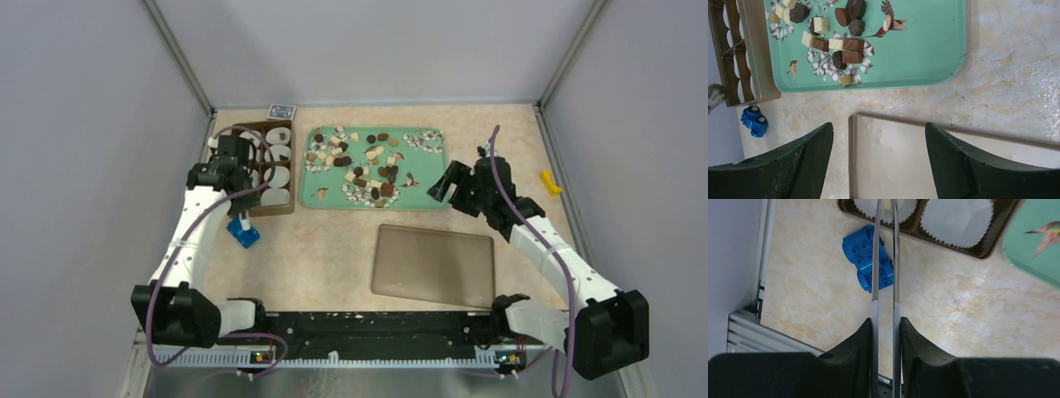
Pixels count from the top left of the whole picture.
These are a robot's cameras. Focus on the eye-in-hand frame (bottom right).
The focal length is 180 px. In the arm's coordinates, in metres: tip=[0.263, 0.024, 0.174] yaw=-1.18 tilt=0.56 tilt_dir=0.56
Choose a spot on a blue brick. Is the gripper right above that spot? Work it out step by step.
Blue brick: pixel (863, 261)
Where the gripper would land: (897, 280)
Offset right in the picture ≈ -0.047 m
Offset up in the picture ≈ 0.036 m
Picture right, in the arm's axes = (cos(yaw), sin(yaw)) = (cos(-1.18), sin(-1.18)) = (0.381, -0.925)
Picture up, in the arm's axes = (-sin(yaw), cos(yaw)) = (0.925, 0.381)
Move = offset right × picture right + offset up × picture up = -0.047 × (0.381, -0.925) + 0.036 × (0.925, 0.381) = (0.015, 0.057) m
Goal = tip + move = (0.263, 0.024) + (0.015, 0.057) = (0.278, 0.081) m
Length of the move = √(0.015² + 0.057²) = 0.059 m
Lined up (within 0.02 m)? 0.059 ≥ 0.02, so no
